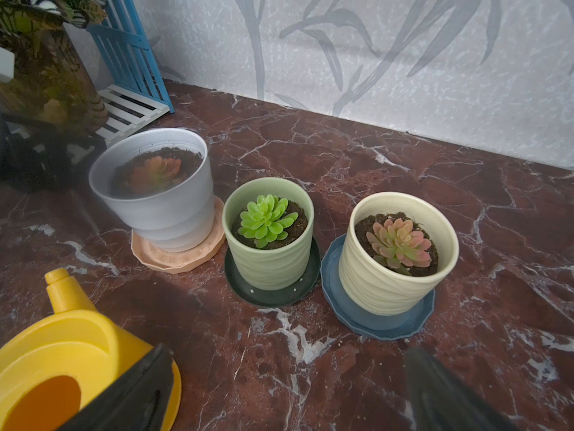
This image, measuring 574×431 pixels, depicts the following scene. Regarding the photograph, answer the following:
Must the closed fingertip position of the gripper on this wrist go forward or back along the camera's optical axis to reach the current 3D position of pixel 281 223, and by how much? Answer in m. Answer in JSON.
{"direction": "forward", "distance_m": 0.173}

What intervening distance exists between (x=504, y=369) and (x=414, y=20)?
0.501 m

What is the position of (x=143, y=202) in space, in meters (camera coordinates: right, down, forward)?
(-0.145, -0.013, 0.244)

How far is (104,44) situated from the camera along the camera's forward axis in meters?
0.546

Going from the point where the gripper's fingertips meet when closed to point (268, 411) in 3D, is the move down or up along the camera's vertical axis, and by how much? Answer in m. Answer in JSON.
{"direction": "down", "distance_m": 0.130}

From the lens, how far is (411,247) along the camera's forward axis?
0.794 ft

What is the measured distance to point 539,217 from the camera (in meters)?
0.375

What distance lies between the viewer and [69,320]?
177 millimetres

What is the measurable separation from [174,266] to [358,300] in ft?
0.798

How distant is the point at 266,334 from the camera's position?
280 millimetres

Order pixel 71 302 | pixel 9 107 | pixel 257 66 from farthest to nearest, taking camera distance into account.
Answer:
1. pixel 257 66
2. pixel 9 107
3. pixel 71 302

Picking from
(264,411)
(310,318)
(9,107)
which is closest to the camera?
(264,411)

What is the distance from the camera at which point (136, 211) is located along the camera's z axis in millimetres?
253

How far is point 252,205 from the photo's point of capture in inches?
11.09

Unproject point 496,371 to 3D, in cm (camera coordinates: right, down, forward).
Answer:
(22.3, 15.4, 25.5)

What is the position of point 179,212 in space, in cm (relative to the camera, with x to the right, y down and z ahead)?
(-12.1, -0.3, 27.3)

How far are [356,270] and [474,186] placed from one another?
1.054 ft

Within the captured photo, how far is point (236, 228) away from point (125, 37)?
48.9 centimetres

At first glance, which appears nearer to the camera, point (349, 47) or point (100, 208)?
point (100, 208)

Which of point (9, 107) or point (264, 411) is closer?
point (264, 411)

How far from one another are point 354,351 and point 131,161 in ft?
1.154

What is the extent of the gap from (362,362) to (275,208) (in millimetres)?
185

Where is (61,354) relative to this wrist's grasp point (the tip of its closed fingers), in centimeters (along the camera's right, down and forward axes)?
(-15.5, 3.7, 7.0)

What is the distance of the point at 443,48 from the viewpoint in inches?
17.09

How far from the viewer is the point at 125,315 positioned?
0.296 metres

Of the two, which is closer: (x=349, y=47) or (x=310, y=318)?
(x=310, y=318)

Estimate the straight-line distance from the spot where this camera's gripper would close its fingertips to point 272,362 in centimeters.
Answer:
19.6
